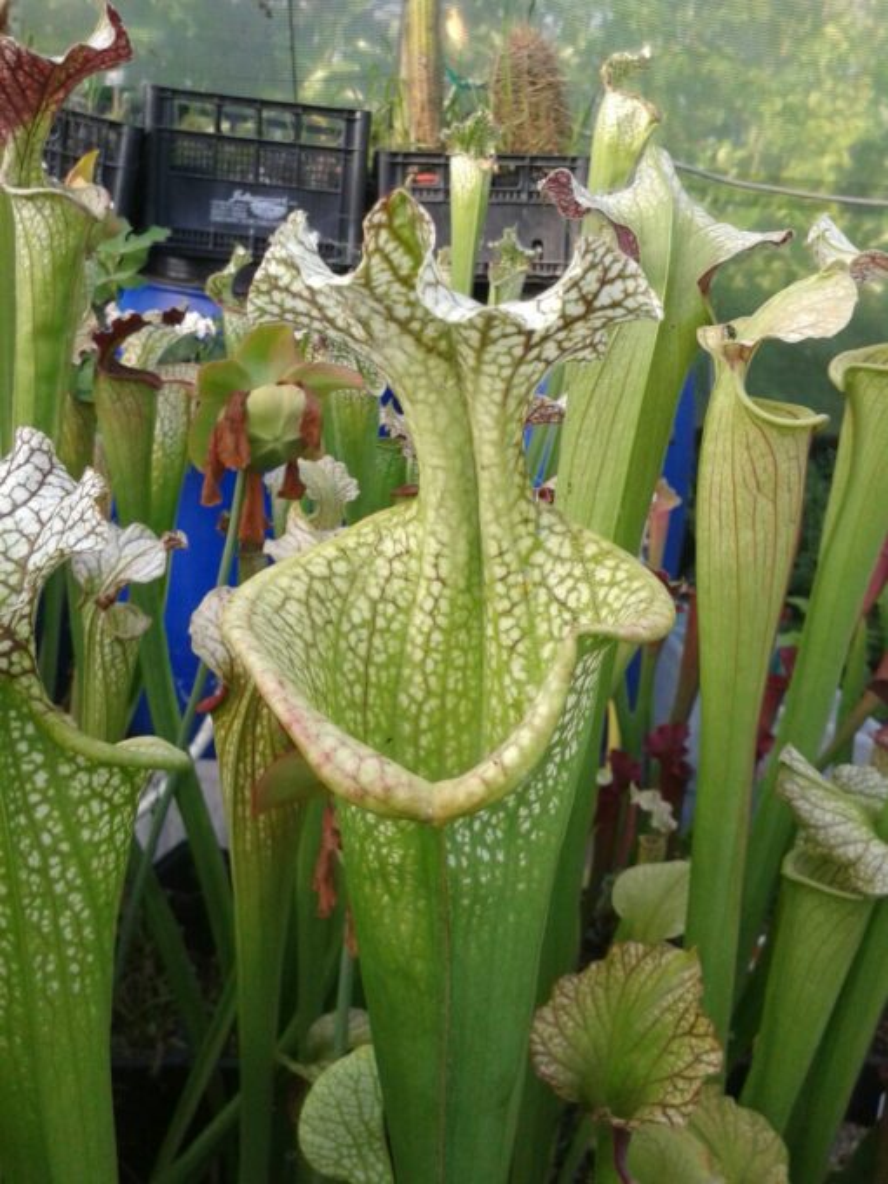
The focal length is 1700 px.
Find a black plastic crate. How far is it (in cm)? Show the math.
Pixel: (253, 173)
Opposite edges: (147, 161), (364, 183)
Size in pixels = sqrt((364 - 147)**2 + (183 - 161)**2) = 218 px
True size ~ 37.0 cm
Depth = focal length * true size / size in pixels = 1700 * 37.0 / 218 = 288.5 cm
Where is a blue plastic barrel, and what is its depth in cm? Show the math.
Pixel: (192, 511)
Opposite edges: (174, 284), (185, 699)
Size in pixels = sqrt((185 - 174)**2 + (699 - 284)**2) = 415 px
True size ~ 61.5 cm
Depth = focal length * true size / size in pixels = 1700 * 61.5 / 415 = 251.9 cm
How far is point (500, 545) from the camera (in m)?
0.904
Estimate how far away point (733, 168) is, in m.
3.333
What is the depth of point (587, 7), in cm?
338.3
